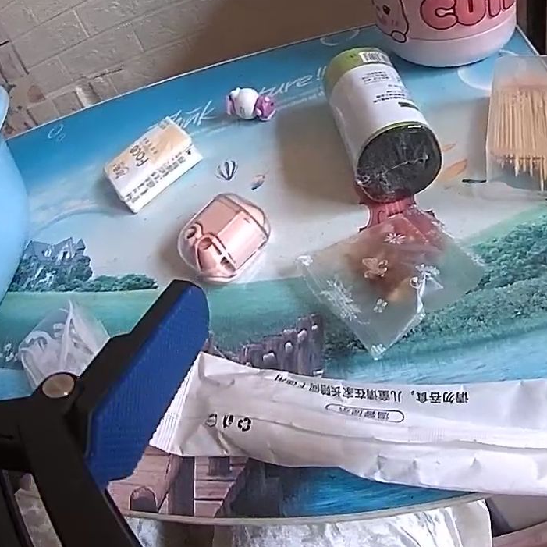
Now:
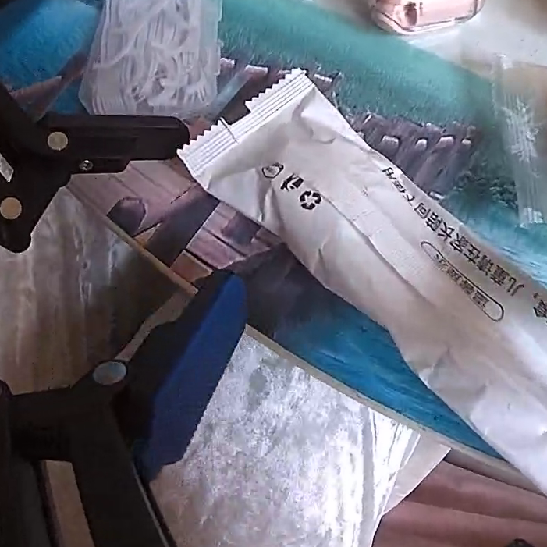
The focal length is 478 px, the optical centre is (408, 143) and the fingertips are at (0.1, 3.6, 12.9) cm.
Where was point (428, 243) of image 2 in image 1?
[330, 404]
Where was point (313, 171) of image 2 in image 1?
[234, 407]
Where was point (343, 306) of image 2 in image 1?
[308, 470]
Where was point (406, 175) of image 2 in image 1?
[291, 372]
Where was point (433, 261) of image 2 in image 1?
[339, 413]
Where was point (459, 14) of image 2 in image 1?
[258, 243]
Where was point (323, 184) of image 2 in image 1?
[245, 411]
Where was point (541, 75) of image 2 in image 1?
[334, 252]
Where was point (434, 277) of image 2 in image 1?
[345, 421]
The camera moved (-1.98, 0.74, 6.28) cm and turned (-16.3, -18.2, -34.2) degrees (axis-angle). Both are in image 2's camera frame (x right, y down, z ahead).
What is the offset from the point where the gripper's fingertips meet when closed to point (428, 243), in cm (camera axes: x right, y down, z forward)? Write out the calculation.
Match in image 1: (330, 404)
Lens distortion: too large to triangulate
Depth ~ 13.2 cm
Right of the camera = (x - centre x) * depth / focal length = (428 - 408) * 13.2 / 478 = 0.6 cm
Down from the camera = (y - centre y) * depth / focal length = (243 - 143) * 13.2 / 478 = 2.8 cm
From the fingertips = (right, down, depth) - fingertips = (0.6, 2.8, 13.2) - (0.1, 3.6, 12.9) = (0.5, -0.8, 0.3) cm
Between the fingers? yes
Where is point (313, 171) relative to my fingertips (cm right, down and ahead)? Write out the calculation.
Match in image 1: (234, 407)
Lens distortion: too large to triangulate
Depth ~ 13.0 cm
Right of the camera = (x - centre x) * depth / focal length = (313 - 408) * 13.0 / 478 = -2.6 cm
Down from the camera = (y - centre y) * depth / focal length = (171 - 143) * 13.0 / 478 = 0.8 cm
From the fingertips = (right, down, depth) - fingertips = (-2.6, 0.8, 13.0) - (0.1, 3.6, 12.9) = (-2.7, -2.8, 0.1) cm
Between the fingers? no
